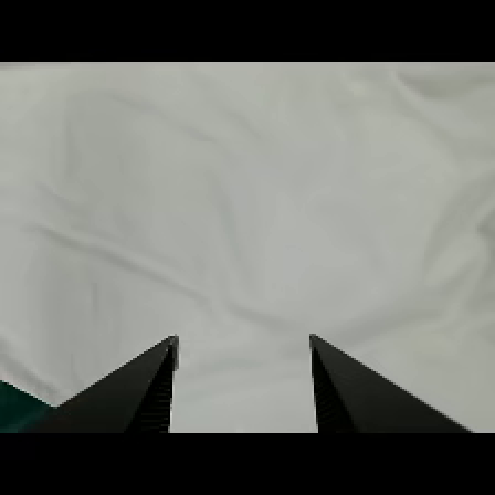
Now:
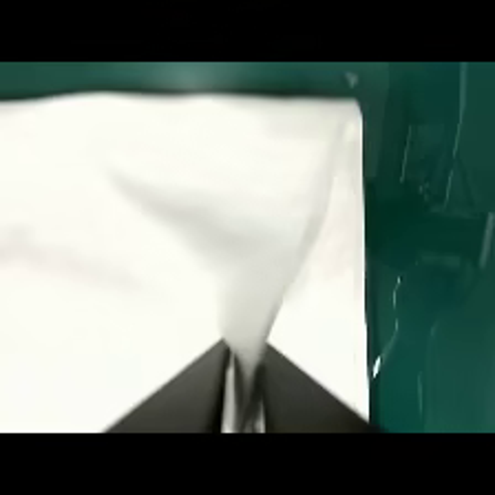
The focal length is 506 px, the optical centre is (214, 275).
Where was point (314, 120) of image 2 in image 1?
out of view
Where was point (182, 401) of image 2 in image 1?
on the gripper
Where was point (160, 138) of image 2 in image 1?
out of view
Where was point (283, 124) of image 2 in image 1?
out of view
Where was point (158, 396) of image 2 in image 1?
on the gripper
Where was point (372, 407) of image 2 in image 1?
out of view
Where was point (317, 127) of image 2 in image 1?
out of view
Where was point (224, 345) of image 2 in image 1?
on the gripper
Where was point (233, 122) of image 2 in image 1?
out of view
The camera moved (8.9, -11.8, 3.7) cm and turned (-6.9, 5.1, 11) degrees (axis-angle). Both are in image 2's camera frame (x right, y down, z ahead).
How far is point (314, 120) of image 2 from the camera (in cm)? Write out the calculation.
Match in image 1: out of view, so can't triangulate
Depth by eye ≈ 21.0 cm
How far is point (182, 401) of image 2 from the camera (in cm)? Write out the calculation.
Match in image 1: it moves with the camera, so can't triangulate
Depth by eye ≈ 11.7 cm
